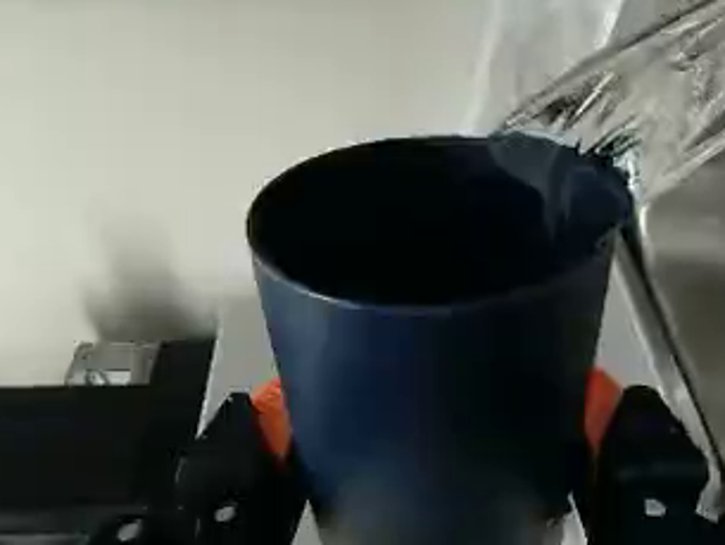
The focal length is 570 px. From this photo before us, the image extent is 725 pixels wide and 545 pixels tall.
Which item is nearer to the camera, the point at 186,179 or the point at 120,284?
the point at 186,179

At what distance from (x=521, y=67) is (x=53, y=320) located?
2.038 feet

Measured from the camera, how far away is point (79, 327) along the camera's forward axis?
75.3 centimetres

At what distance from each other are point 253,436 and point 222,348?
17.68 inches

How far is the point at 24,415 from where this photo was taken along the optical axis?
0.566 m

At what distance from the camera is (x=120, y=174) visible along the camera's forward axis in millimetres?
581

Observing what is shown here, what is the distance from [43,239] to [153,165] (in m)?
0.166

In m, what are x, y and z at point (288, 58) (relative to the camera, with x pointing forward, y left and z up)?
(0.489, 0.060, 0.180)

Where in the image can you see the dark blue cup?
(438,410)

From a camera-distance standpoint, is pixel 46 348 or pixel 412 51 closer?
pixel 412 51

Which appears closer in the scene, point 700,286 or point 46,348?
point 700,286

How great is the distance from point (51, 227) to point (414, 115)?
15.60 inches

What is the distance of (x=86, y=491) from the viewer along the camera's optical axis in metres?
0.514

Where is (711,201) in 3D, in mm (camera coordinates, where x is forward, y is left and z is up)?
(368, -244, 50)

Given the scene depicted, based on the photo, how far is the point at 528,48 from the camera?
44.8 cm

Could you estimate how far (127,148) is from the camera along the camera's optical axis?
0.558 meters

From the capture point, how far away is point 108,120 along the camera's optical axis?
536 mm

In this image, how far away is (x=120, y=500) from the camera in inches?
19.95
